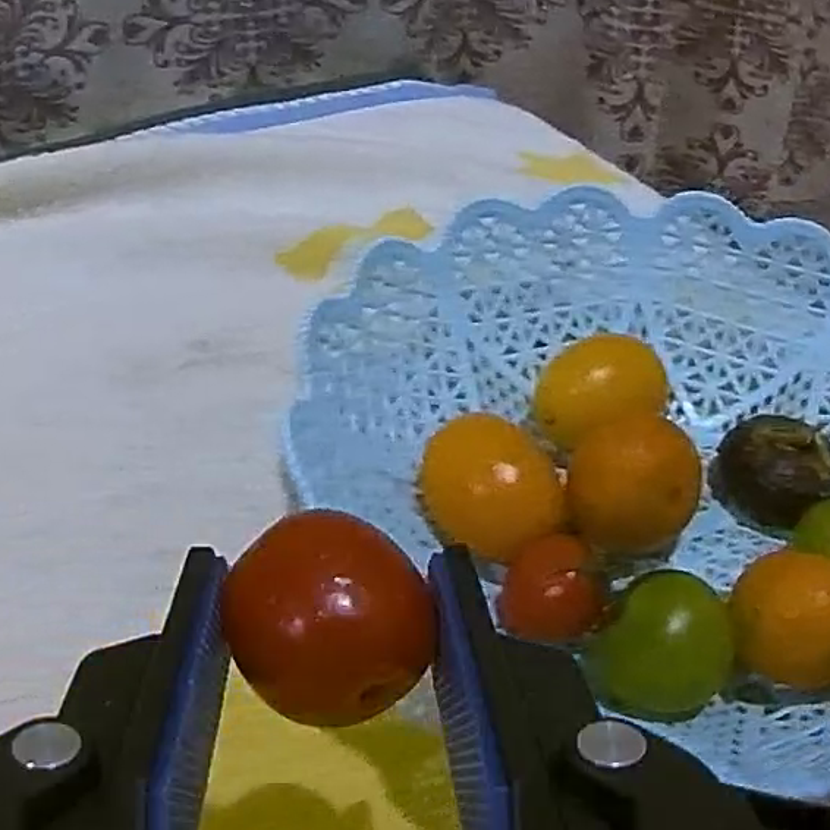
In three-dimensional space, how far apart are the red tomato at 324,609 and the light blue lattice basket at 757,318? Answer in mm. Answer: 236 mm
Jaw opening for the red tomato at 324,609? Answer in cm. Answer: 2.8 cm
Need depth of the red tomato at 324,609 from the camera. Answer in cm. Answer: 10.6 cm
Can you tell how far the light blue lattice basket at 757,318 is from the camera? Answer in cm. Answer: 28.5 cm
